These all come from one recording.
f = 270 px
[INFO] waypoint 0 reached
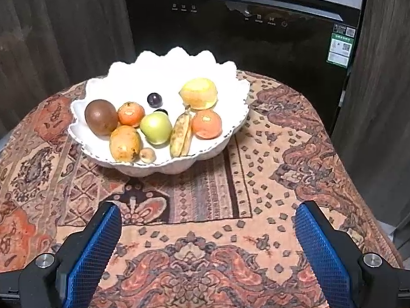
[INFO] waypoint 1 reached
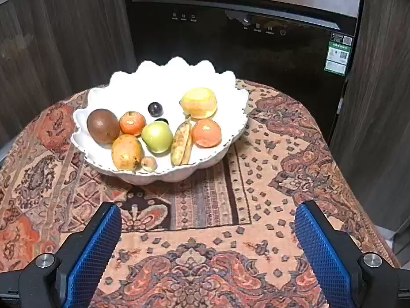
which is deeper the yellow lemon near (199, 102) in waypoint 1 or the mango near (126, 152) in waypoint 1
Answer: the yellow lemon
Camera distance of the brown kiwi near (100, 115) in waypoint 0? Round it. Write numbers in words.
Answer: sixteen inches
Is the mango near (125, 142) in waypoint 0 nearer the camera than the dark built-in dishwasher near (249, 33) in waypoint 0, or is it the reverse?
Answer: the mango
